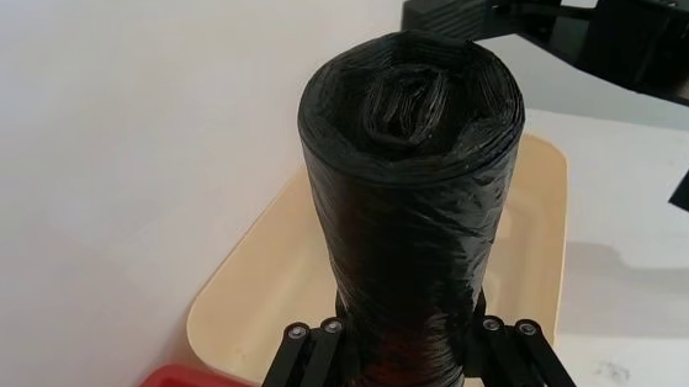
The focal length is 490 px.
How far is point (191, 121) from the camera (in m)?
0.289
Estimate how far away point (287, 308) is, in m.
0.421
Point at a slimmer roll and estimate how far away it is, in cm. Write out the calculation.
Pixel: (412, 116)
Edge pixels: (318, 214), (502, 206)
Apparent size = sqrt((502 - 318)^2 + (214 - 206)^2) = 184 px
Physical size: about 3.8 cm
Depth = focal length * physical size / apparent size = 490 * 3.8 / 184 = 10.1 cm
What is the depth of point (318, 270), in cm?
46.2
